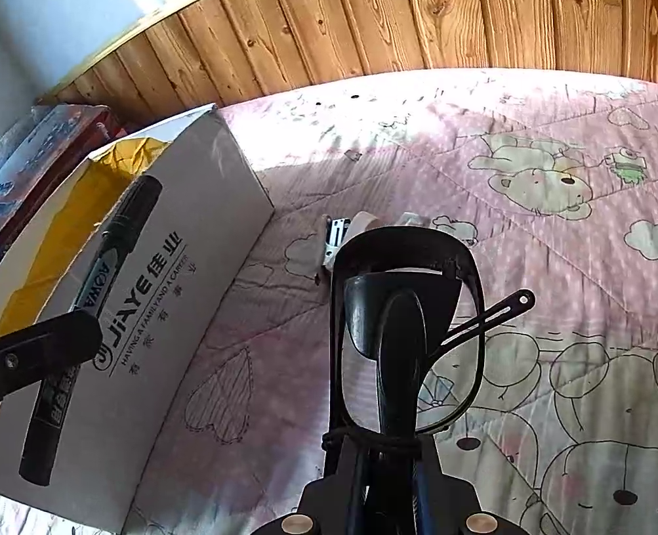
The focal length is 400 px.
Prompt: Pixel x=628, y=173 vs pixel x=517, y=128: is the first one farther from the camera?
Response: No.

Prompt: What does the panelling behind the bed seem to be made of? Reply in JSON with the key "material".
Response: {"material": "wood"}

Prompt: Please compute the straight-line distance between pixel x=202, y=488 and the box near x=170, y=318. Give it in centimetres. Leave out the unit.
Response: 11.6

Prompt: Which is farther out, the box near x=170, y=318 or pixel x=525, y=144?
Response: pixel x=525, y=144

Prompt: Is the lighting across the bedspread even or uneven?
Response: Uneven, with bright sunlit patches

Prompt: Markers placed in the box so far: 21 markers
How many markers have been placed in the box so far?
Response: 21 markers

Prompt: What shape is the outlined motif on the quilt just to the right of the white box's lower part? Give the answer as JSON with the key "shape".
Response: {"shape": "heart"}

